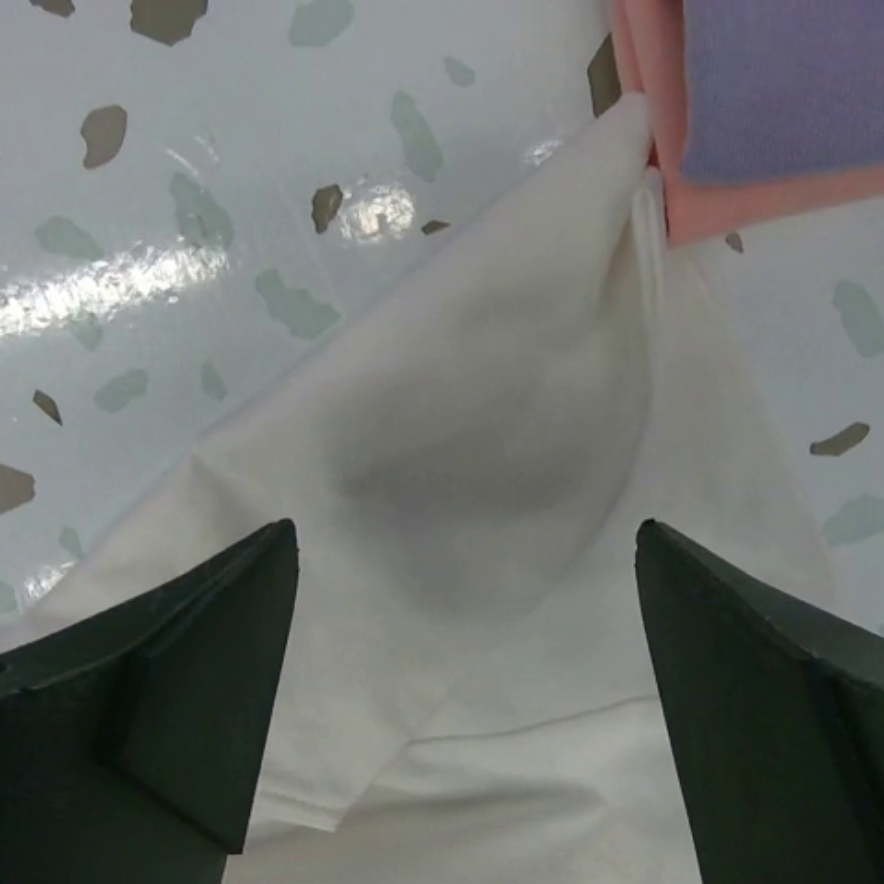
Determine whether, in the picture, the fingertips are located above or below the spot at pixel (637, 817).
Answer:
above
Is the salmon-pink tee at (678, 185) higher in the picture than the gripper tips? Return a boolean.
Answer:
true
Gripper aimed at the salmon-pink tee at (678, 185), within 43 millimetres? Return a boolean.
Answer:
false
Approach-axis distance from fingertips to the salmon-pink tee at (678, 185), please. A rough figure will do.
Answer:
37 millimetres
